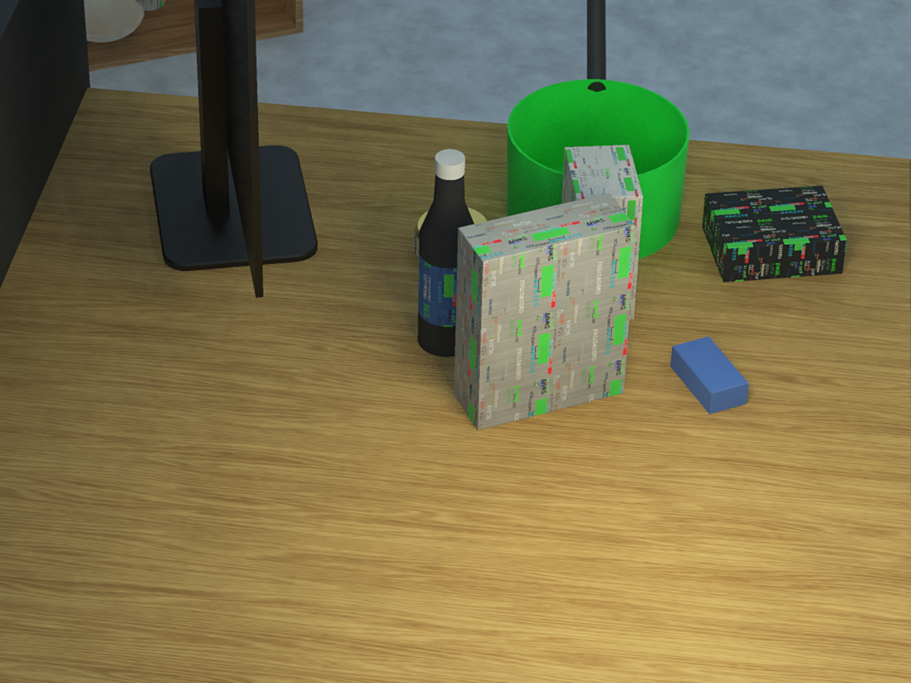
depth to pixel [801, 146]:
4.63 m
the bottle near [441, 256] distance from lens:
2.80 m
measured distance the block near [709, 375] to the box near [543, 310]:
0.21 m
